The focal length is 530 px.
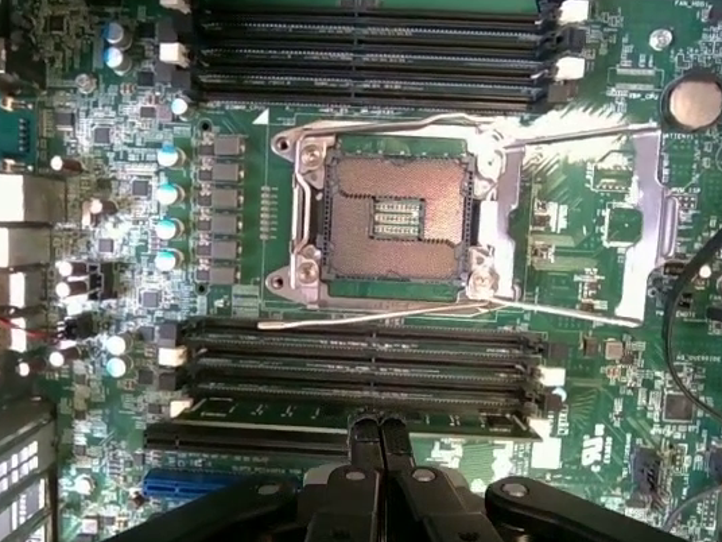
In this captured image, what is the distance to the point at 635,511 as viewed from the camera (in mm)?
224

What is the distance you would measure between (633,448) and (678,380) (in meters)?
0.038

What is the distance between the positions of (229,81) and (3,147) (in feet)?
0.308

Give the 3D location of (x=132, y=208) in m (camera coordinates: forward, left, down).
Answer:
(0.215, 0.094, -0.026)

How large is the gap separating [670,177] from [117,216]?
0.733ft

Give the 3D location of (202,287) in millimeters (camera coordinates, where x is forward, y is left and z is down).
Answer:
(217, 66, 7)

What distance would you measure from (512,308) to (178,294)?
5.41 inches

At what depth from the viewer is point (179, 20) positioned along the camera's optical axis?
7.67 inches

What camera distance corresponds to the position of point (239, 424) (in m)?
0.189

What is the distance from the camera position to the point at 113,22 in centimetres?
20.6

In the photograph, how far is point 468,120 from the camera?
210 mm

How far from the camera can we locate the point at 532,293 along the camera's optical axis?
21.7 centimetres

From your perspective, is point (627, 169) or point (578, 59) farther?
point (627, 169)

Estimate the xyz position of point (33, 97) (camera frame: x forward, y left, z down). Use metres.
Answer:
(0.211, 0.135, -0.071)

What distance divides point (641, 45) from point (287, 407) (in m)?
0.198

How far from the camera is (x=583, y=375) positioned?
8.64 inches

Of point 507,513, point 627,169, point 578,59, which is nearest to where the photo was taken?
point 507,513

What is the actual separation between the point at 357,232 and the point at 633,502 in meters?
0.162

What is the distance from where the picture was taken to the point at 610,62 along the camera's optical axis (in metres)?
0.210

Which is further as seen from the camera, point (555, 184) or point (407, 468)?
point (555, 184)

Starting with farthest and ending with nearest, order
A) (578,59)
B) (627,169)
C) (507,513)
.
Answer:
(627,169) > (578,59) > (507,513)

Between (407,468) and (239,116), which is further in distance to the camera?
(239,116)

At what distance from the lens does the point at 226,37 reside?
0.680 ft
